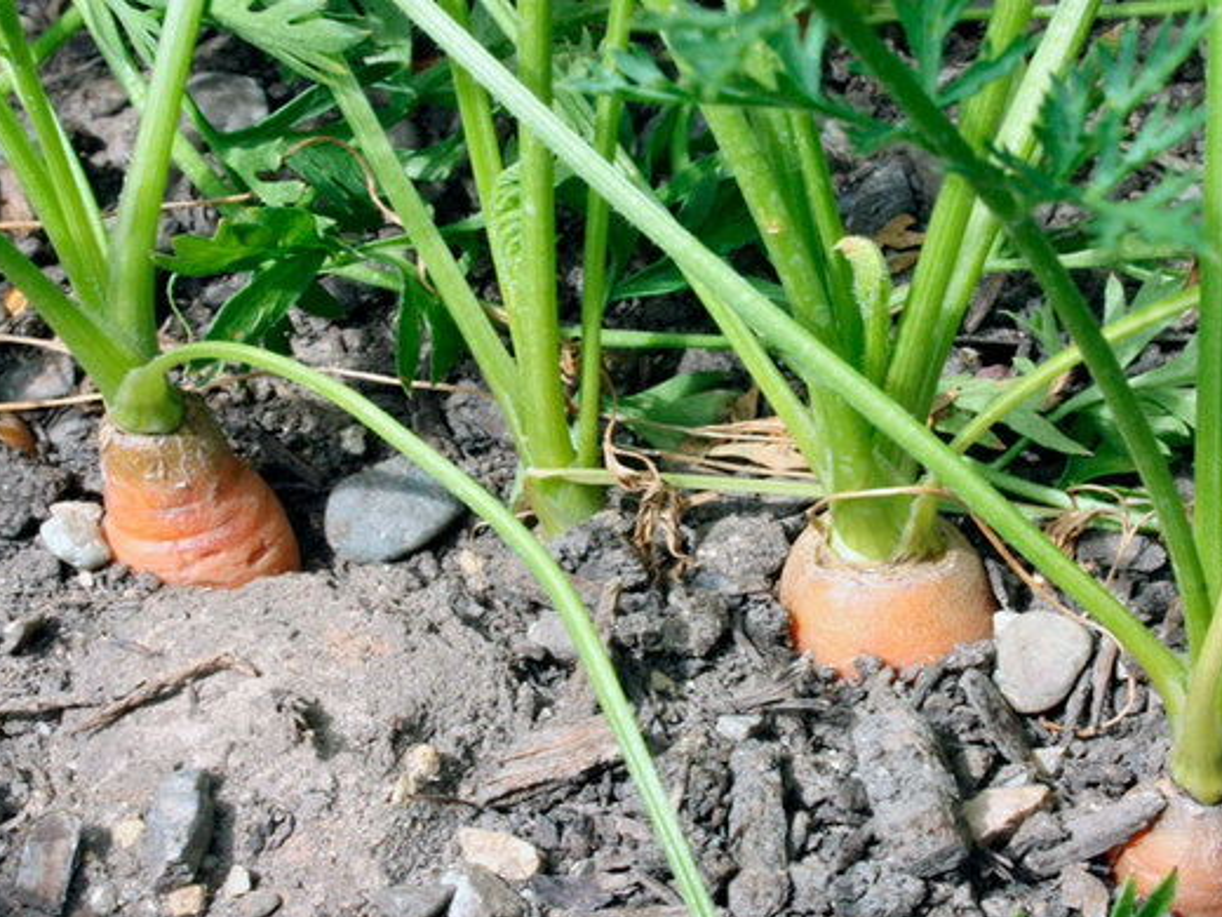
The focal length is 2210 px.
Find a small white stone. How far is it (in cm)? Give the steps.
Location: (1039, 659)
Opposite edges: (1011, 706), (1063, 614)
Size in pixels = sqrt((1063 - 1011)^2 + (706 - 614)^2) = 106 px
True size: about 2.0 cm
Depth = focal length * true size / size in pixels = 2210 * 2.0 / 106 = 41.7 cm
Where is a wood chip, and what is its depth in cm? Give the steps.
Location: (551, 758)
Opposite edges: (473, 793), (612, 732)
Size in pixels = sqrt((612 - 473)^2 + (793 - 732)^2) = 152 px
True size: about 2.8 cm
Depth = focal length * true size / size in pixels = 2210 * 2.8 / 152 = 40.7 cm
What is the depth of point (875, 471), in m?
0.40
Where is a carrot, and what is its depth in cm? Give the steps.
Location: (884, 603)
Opposite edges: (783, 603), (995, 603)
Size in pixels = 995 - 783 = 212 px
True size: about 4.0 cm
Depth = focal length * true size / size in pixels = 2210 * 4.0 / 212 = 41.7 cm
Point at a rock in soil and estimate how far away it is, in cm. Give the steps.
Location: (910, 793)
Opposite edges: (882, 708), (936, 873)
Size in pixels = sqrt((936 - 882)^2 + (873 - 708)^2) = 174 px
True size: about 3.1 cm
Depth = focal length * true size / size in pixels = 2210 * 3.1 / 174 = 39.4 cm
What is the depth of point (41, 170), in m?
0.41
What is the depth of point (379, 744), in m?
0.41
